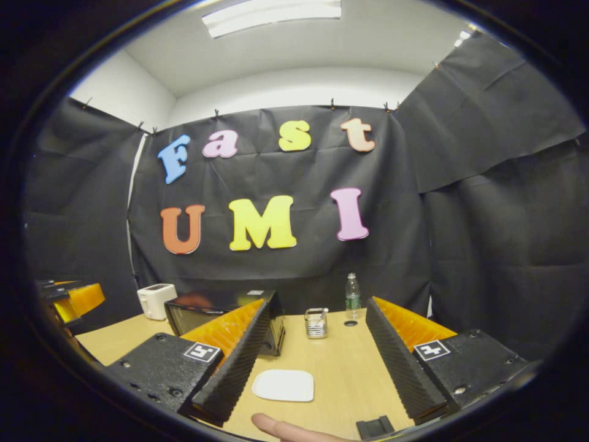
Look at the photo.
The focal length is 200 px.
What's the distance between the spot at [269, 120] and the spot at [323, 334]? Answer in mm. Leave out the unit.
1423
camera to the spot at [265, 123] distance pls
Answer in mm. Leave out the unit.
1197
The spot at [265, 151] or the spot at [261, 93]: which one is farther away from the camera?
spot at [261, 93]
